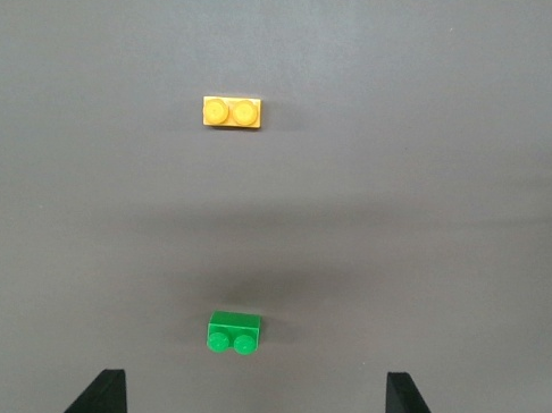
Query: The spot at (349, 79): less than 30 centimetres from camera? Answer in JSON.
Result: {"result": false}
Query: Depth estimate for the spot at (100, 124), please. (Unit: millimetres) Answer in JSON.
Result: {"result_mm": 527}
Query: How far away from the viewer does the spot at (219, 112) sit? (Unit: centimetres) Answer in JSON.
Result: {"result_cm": 47.9}
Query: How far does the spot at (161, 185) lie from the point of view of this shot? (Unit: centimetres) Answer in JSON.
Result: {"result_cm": 54.2}
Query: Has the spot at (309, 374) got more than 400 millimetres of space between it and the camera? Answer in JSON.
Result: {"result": true}
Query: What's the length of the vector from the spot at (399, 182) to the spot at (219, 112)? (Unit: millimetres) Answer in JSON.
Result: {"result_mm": 232}
